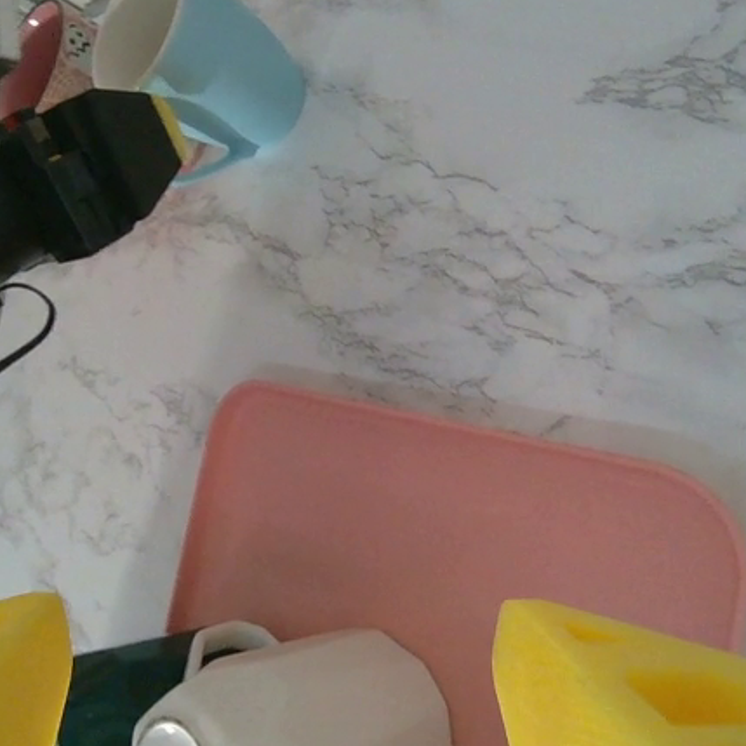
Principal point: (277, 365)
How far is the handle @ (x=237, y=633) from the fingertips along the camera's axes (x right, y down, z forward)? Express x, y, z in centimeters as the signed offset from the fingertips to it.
(-2.0, 9.3, 23.7)
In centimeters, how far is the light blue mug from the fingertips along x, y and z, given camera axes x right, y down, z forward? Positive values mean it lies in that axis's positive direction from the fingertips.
(-4.9, -19.8, 24.5)
